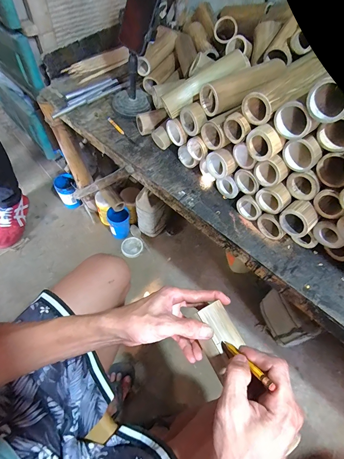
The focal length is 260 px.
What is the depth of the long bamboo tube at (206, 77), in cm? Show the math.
Opposite edges: (165, 109), (242, 54)
Real span across the line of sight ≈ 19.4 cm
Span in the image = √((242 − 165)² + (109 − 54)²) = 95 px
Depth = focal length × real span / span in the image = 260 × 19.4 / 95 = 53.1 cm
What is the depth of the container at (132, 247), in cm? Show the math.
Opposite edges: (120, 247), (143, 247)
Real span across the line of sight ≈ 9.6 cm
Span in the image = 143 − 120 = 23 px
Depth = focal length × real span / span in the image = 260 × 9.6 / 23 = 108.5 cm
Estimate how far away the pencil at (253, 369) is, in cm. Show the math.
Opposite edges: (223, 342), (275, 389)
Real span across the line of sight ≈ 7.7 cm
Span in the image = √((275 − 223)² + (389 − 342)²) = 70 px
Depth = focal length × real span / span in the image = 260 × 7.7 / 70 = 28.6 cm
